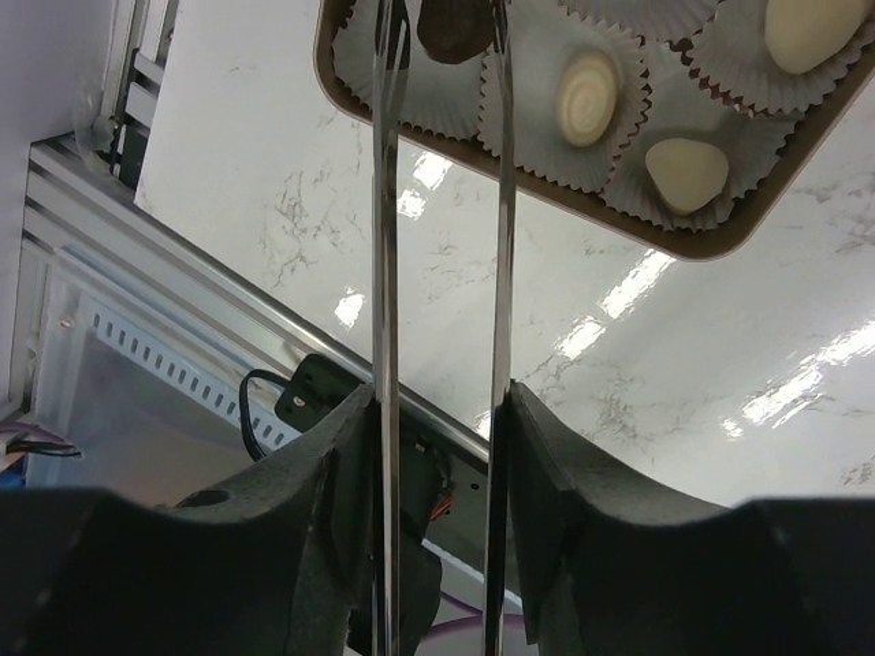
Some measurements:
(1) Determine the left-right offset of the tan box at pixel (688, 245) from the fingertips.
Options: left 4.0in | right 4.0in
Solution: right 4.0in
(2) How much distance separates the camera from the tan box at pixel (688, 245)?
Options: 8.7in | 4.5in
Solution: 8.7in
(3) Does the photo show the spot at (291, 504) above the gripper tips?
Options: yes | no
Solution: no
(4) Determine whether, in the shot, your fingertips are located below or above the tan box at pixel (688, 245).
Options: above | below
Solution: below
